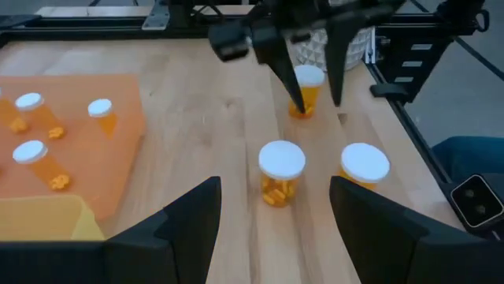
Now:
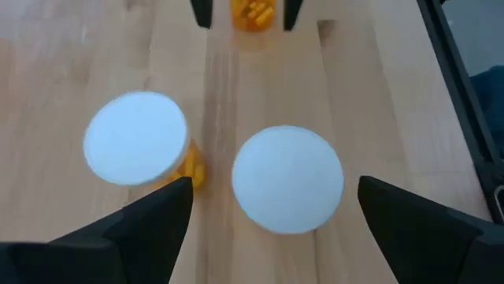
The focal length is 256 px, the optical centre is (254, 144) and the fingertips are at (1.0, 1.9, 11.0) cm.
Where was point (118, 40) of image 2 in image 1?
[224, 123]
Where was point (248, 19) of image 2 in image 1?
[300, 112]
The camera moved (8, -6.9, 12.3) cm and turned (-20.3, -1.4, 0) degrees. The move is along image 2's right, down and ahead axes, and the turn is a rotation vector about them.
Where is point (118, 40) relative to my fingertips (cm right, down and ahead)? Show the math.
Same point in image 1: (224, 123)
Lens distortion: small
Corrected for the turn = (224, 123) rotated by (20.3, 1.4, 0) degrees = (228, 25)
Disparity in x = 228 - 118 = 110 px
Pixels from centre = 228 - 254 = -26 px
Depth = (focal length * move right - pixels from centre * move ahead) / disparity = (256 * 8 - (-26) * 12.3) / 110 = (2048 - (-319.8)) / 110 = 2367.8 / 110 = 21.5 cm
Right of the camera = (x - centre x) * depth / focal length = (118 - 254) * 21.5 / 256 = -11.4 cm
Down from the camera = (y - centre y) * depth / focal length = (40 - 144) * 21.5 / 256 = -8.7 cm
From the fingertips = (right, down, depth) - fingertips = (-11.4, -8.7, 21.5) - (1.0, 1.9, 11.0) = (-12.4, -10.6, 10.5) cm
Would the fingertips close on that exact spot? no
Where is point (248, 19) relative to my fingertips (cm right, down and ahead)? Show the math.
Same point in image 1: (300, 112)
Lens distortion: small
Corrected for the turn = (300, 112) rotated by (20.3, 1.4, 0) degrees = (312, 11)
Disparity in x = 312 - 248 = 64 px
Pixels from centre = 312 - 254 = 58 px
Depth = (focal length * move right - pixels from centre * move ahead) / disparity = (256 * 8 - 58 * 12.3) / 64 = (2048 - 713.4) / 64 = 1334.6 / 64 = 20.9 cm
Right of the camera = (x - centre x) * depth / focal length = (248 - 254) * 20.9 / 256 = -0.5 cm
Down from the camera = (y - centre y) * depth / focal length = (19 - 144) * 20.9 / 256 = -10.2 cm
From the fingertips = (right, down, depth) - fingertips = (-0.5, -10.2, 20.9) - (1.0, 1.9, 11.0) = (-1.5, -12.1, 9.9) cm
Would the fingertips close on that exact spot? no
